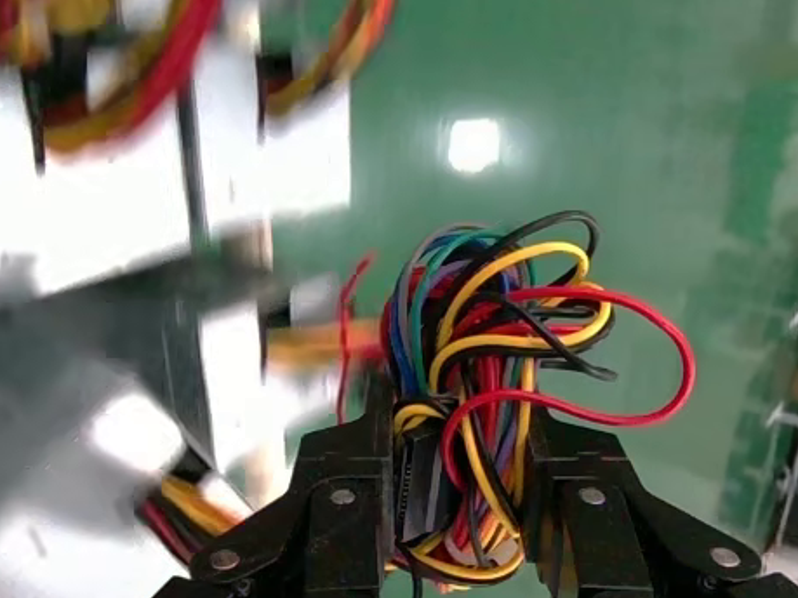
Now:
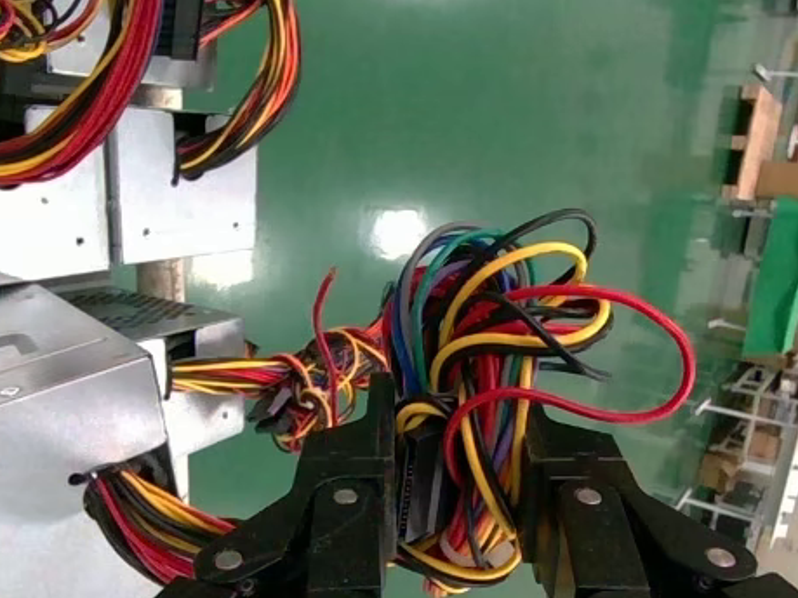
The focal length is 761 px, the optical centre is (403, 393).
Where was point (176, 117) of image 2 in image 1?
[258, 62]
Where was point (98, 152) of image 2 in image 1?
[169, 107]
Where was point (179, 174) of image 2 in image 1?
[264, 122]
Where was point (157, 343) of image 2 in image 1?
[245, 315]
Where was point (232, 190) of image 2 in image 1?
[320, 129]
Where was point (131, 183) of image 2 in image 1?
[208, 140]
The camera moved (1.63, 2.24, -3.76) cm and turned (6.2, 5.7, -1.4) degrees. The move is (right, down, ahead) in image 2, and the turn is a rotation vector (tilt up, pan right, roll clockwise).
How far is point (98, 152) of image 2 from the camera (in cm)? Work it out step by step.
Same point in image 1: (169, 107)
Lens distortion: small
Without the rotation = (169, 107) rotated by (-6.2, -5.7, 1.4) degrees = (99, 183)
Disparity in y = 183 - 152 = 31 px
Pixels from centre = 183 - 393 = -210 px
Depth = (focal length * move down - pixels from centre * move ahead) / disparity = (761 * 2.24 - (-210) * (-3.76)) / 31 = (1704.64 - 789.6) / 31 = 915.04 / 31 = 29.5 cm
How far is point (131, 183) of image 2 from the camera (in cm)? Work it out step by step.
Same point in image 1: (208, 140)
Lens distortion: small
Without the rotation = (208, 140) rotated by (-6.2, -5.7, 1.4) degrees = (137, 217)
Disparity in y = 217 - 183 = 34 px
Pixels from centre = 217 - 393 = -176 px
Depth = (focal length * move down - pixels from centre * move ahead) / disparity = (761 * 2.24 - (-176) * (-3.76)) / 34 = (1704.64 - 661.76) / 34 = 1042.88 / 34 = 30.7 cm
